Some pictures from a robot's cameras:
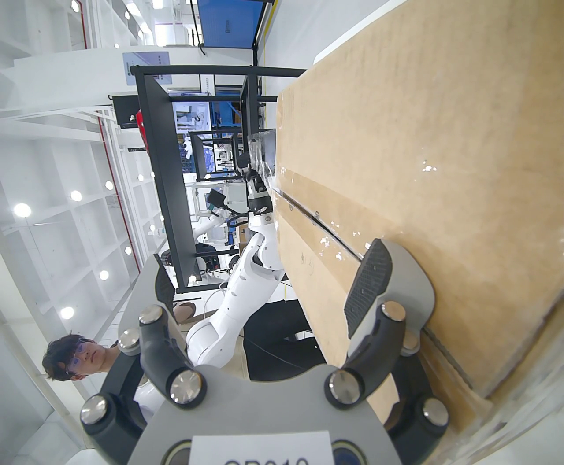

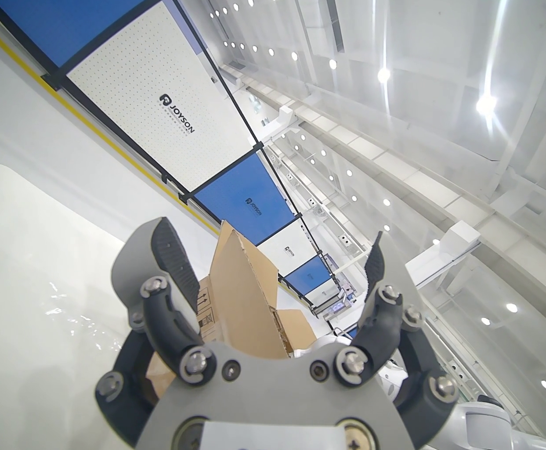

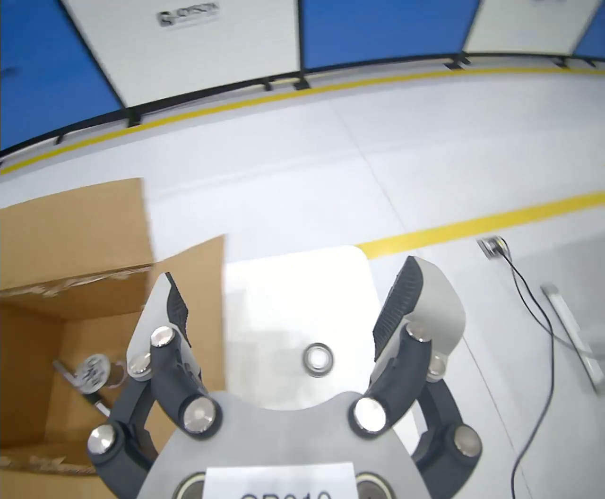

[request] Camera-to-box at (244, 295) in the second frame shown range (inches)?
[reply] 10.2
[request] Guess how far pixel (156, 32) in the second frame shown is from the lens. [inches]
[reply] 59.1
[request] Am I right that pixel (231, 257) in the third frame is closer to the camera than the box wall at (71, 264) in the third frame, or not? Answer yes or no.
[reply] No.
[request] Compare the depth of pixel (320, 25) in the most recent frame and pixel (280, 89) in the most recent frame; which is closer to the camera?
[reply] pixel (320, 25) in the most recent frame
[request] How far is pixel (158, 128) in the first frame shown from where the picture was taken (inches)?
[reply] 28.2
